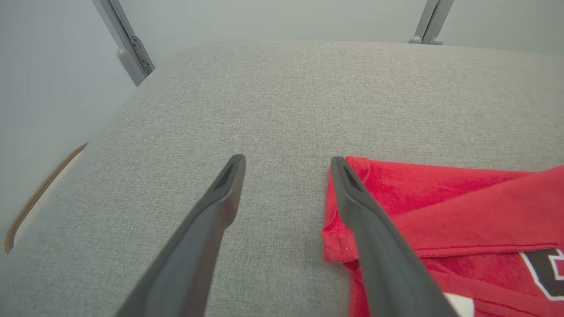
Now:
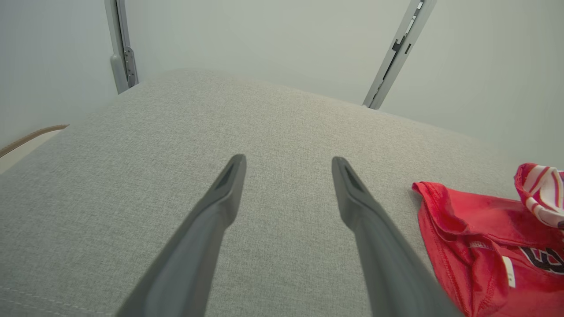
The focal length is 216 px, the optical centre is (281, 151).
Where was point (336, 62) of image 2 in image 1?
out of view
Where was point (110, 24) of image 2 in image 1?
[104, 16]
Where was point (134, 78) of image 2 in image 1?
[150, 67]
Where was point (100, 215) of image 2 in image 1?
[105, 302]
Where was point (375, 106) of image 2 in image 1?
[431, 36]
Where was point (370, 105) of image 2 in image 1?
[424, 35]
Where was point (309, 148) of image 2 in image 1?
[361, 142]
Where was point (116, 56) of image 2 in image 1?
[122, 50]
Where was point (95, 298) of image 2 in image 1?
out of view
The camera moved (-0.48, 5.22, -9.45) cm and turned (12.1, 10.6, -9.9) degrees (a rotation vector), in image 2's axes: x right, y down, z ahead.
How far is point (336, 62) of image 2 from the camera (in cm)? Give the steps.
Same point in image 1: out of view, so can't triangulate
Estimated depth ≈ 81.9 cm
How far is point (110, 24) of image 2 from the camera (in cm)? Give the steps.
Same point in image 1: (104, 16)
Lens distortion: too large to triangulate
Estimated depth ≈ 67.7 cm
